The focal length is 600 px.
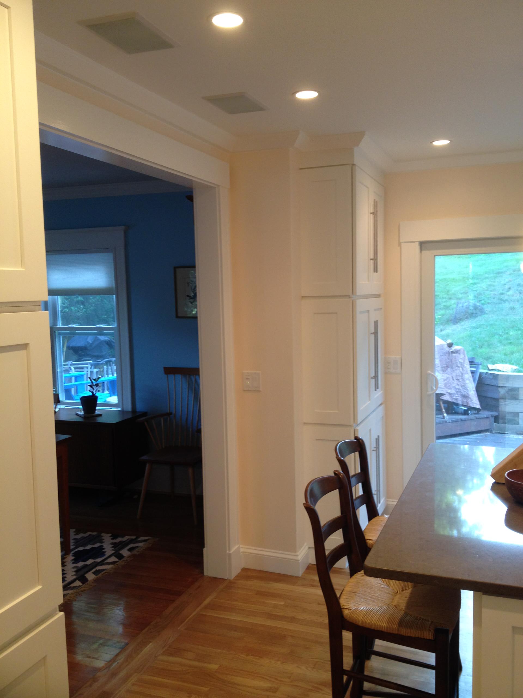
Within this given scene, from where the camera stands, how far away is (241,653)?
2.78 m

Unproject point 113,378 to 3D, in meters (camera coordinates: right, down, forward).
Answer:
(-1.33, 0.26, 5.41)

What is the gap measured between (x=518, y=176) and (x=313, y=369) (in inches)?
75.3

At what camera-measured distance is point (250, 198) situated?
346 centimetres

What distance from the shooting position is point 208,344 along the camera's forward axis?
3451 mm

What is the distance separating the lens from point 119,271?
5207 millimetres

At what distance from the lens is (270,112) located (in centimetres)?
289

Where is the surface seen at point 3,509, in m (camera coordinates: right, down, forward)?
(-0.55, 0.34, 1.29)

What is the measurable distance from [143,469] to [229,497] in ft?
6.23

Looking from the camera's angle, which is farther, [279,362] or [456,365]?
[456,365]

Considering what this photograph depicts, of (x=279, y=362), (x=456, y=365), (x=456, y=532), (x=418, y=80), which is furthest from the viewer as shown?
(x=456, y=365)

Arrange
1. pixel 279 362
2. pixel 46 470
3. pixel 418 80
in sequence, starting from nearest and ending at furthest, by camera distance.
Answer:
pixel 46 470, pixel 418 80, pixel 279 362

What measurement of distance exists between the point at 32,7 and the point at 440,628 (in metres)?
2.02

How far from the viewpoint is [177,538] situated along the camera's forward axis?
4211mm

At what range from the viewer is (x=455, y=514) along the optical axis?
6.43 ft

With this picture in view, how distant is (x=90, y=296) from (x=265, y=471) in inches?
106

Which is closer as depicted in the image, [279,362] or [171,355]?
[279,362]

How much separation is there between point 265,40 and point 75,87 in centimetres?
70

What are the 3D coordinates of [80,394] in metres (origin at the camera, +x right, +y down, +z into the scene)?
(-1.69, 0.43, 5.61)

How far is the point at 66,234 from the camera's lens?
5367 mm

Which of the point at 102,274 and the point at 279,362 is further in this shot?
the point at 102,274

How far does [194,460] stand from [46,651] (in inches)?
121

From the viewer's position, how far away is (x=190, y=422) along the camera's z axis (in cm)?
504
